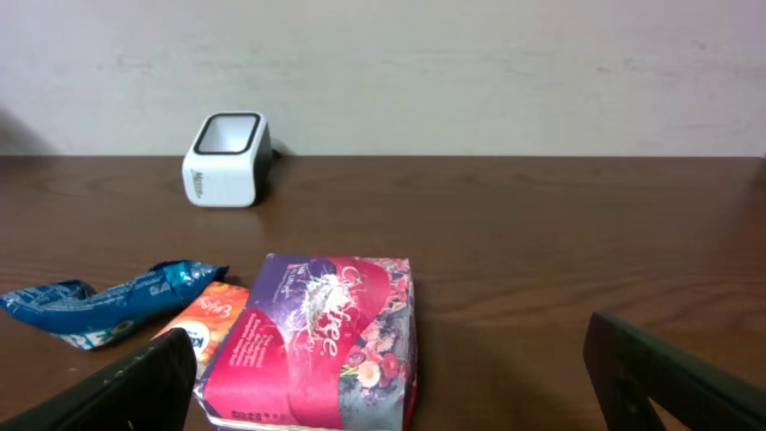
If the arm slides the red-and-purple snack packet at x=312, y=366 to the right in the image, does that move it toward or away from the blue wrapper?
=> away from
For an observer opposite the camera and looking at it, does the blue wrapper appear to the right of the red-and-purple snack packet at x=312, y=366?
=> yes
